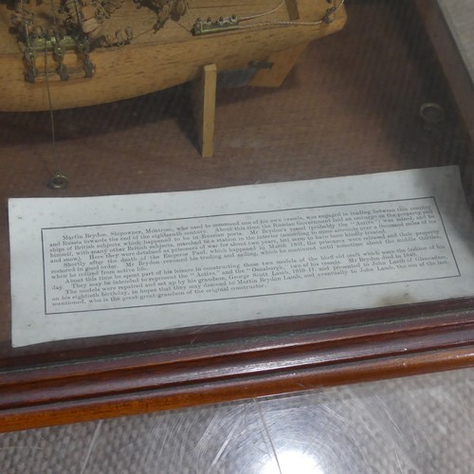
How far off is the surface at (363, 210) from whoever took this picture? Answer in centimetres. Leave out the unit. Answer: 63
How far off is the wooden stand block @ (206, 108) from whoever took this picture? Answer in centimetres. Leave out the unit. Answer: 62
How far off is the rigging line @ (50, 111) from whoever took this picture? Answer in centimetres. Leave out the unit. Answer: 63
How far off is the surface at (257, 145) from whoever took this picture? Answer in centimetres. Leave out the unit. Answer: 65
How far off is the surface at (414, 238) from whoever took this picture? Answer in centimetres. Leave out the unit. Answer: 62
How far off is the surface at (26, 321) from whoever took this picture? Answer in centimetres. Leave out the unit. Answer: 59
